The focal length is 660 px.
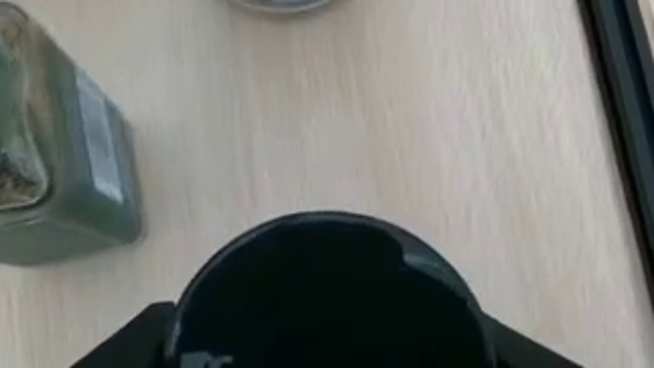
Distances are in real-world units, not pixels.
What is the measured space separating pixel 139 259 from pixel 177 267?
0.012 metres

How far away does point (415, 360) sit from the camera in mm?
83

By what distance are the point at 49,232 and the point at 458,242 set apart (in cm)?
11.6

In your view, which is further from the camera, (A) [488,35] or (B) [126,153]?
(A) [488,35]

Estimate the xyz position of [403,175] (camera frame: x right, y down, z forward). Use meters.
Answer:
(0.022, -0.002, 0.202)

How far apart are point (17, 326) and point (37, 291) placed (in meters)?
0.012

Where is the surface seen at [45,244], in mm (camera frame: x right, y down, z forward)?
(-69, 15, 154)

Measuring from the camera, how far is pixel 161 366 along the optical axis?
0.083 m

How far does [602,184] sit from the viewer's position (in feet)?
0.670

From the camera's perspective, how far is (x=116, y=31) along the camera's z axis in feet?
0.684

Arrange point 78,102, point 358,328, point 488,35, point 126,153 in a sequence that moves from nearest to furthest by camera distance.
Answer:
point 358,328 → point 78,102 → point 126,153 → point 488,35

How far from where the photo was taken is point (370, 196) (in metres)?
0.201

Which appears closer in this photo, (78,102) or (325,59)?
(78,102)

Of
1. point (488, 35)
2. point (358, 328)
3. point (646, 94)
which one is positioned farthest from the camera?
point (646, 94)

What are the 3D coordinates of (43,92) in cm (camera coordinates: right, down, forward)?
(-5.6, -1.8, 12.6)

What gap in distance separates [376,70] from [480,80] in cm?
3.1

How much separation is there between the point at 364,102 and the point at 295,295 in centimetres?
12.9

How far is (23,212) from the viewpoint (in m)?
0.119

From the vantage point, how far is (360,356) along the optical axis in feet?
0.273

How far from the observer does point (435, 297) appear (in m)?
0.085

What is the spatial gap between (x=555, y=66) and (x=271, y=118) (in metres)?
0.088

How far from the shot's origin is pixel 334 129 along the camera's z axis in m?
0.205
